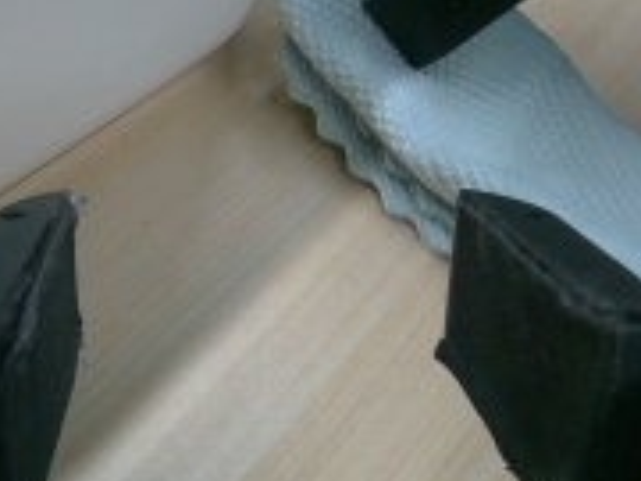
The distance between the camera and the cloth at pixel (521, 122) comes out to 222 millimetres.
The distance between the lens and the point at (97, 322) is 163 millimetres.
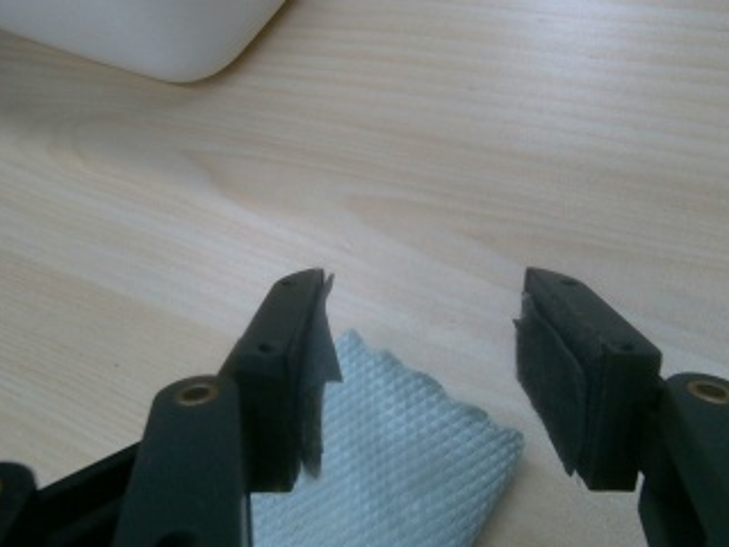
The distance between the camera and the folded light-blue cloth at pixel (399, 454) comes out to 135 millimetres.
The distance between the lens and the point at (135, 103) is 245 millimetres.
